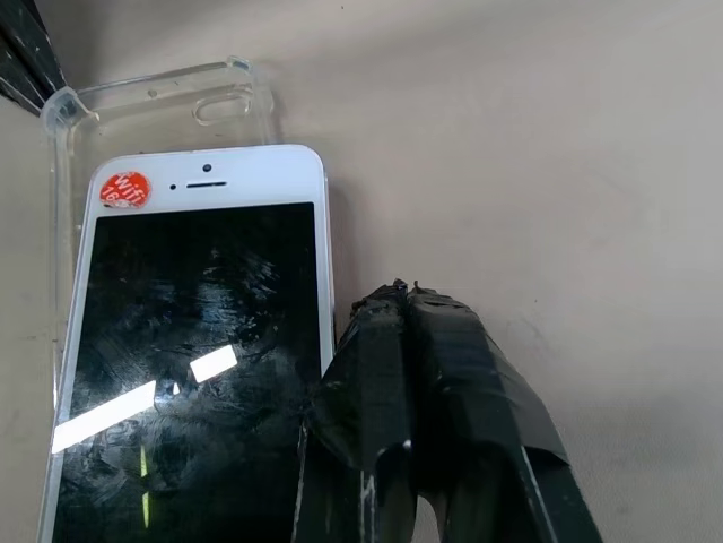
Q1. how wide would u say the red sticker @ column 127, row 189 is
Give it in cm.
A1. Best guess: 1.3 cm.

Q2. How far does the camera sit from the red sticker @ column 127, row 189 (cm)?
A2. 11.4 cm, roughly.

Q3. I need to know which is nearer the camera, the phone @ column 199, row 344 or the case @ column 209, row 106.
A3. It looks like the phone is nearer.

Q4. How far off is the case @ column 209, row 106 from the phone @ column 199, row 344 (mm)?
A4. It's about 76 mm.

